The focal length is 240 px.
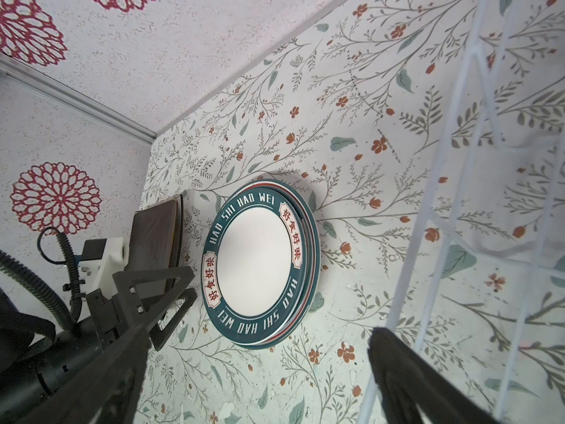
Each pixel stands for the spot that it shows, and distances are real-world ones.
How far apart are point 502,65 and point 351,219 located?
17.7cm

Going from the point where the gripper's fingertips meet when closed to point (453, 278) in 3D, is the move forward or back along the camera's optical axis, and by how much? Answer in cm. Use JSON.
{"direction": "forward", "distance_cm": 11.1}

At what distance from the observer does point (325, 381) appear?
0.243m

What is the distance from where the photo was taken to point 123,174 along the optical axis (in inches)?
25.80

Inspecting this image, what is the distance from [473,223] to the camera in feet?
0.678

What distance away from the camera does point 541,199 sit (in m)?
0.189

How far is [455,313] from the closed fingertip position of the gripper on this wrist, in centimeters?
18.0

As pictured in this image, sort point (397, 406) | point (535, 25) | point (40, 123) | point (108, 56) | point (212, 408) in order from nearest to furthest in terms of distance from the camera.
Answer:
point (397, 406), point (535, 25), point (212, 408), point (108, 56), point (40, 123)

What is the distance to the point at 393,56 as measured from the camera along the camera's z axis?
0.282 m

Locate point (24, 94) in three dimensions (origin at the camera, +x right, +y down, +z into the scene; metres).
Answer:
(-0.607, -0.258, 0.495)

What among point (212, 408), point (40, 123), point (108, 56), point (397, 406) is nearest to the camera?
point (397, 406)

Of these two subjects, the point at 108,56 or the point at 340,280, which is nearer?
the point at 340,280

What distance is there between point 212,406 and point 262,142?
0.364 m

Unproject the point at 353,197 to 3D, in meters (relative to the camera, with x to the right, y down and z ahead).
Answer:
(0.077, -0.015, 0.271)

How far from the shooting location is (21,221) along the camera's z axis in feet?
1.536

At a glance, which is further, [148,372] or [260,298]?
[148,372]

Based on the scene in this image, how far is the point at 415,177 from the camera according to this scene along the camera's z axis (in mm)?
239

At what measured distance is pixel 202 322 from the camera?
368mm

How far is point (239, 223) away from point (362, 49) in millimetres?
271

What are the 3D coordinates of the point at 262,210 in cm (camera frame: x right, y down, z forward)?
(-3.0, -0.3, 33.0)

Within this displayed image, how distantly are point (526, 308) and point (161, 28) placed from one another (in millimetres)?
604

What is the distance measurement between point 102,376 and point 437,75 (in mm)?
326

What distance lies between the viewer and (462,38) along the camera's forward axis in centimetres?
24.4

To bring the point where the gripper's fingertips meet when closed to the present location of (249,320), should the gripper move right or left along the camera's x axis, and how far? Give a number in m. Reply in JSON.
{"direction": "left", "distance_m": 0.032}

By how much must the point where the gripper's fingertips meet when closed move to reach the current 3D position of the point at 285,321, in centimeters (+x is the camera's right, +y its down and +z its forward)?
(1.2, 6.0, 16.0)

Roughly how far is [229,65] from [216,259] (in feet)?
1.283

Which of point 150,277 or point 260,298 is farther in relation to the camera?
point 260,298
